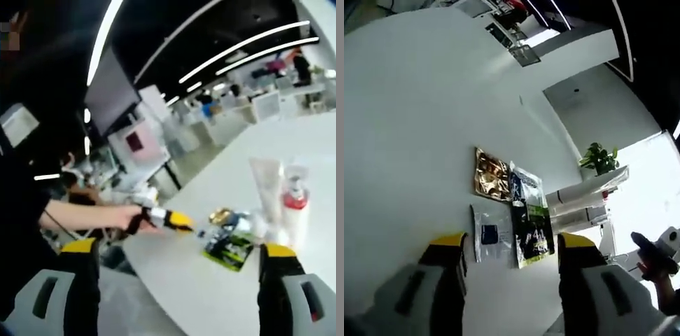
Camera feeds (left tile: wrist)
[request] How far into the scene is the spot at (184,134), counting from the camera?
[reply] 389.5 cm
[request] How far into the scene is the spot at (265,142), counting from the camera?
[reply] 62.4 cm
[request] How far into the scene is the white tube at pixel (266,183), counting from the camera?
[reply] 18.9 cm
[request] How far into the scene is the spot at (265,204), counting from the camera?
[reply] 21.3 cm
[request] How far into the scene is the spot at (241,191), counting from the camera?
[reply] 43.1 cm
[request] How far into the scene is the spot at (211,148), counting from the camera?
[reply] 340.3 cm
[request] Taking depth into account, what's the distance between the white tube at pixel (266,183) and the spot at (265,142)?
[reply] 57.2 cm
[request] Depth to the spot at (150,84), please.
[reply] 445.3 cm
